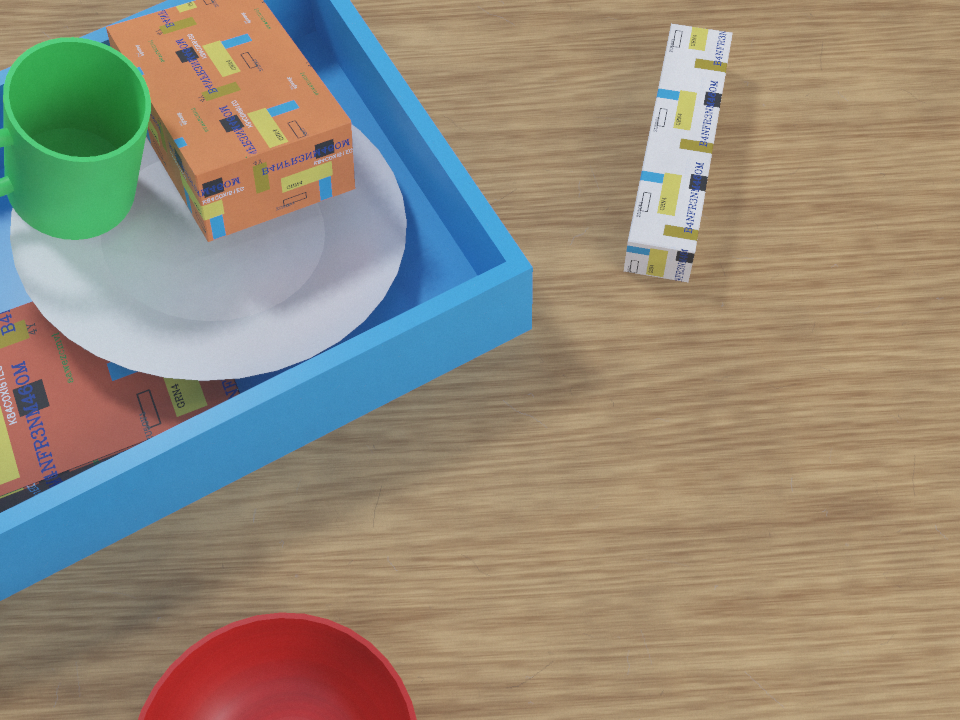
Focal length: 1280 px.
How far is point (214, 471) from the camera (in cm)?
74.6
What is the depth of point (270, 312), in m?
0.788
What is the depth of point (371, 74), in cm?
83.4
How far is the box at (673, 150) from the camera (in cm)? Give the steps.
Real size ≈ 4.1 cm
Endpoints: (647, 146), (710, 157)
Apparent size = √((710 − 647)² + (157 − 146)²) = 64 px
Depth = focal length × real size ÷ apparent size = 1280 × 4.1 ÷ 64 = 82.0 cm
